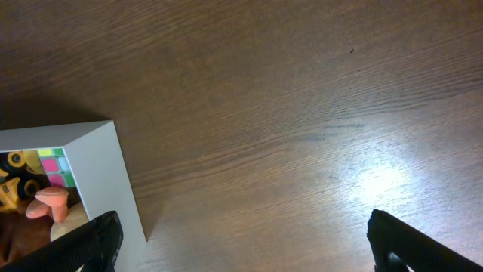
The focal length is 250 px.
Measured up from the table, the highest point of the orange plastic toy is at 0.07 m.
